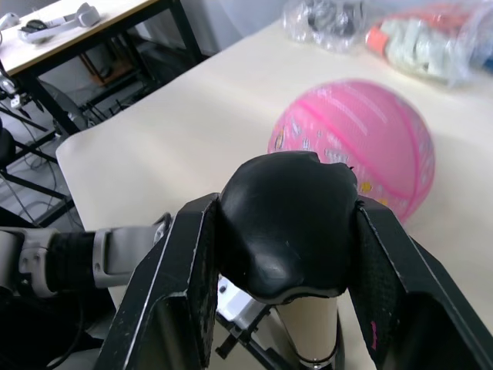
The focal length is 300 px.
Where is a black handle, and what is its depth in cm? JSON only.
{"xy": [287, 224], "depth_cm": 7.5}
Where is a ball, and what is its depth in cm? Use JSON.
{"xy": [363, 139], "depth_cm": 27.4}
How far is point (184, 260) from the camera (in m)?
0.063
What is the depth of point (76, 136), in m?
0.745
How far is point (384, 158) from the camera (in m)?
0.274
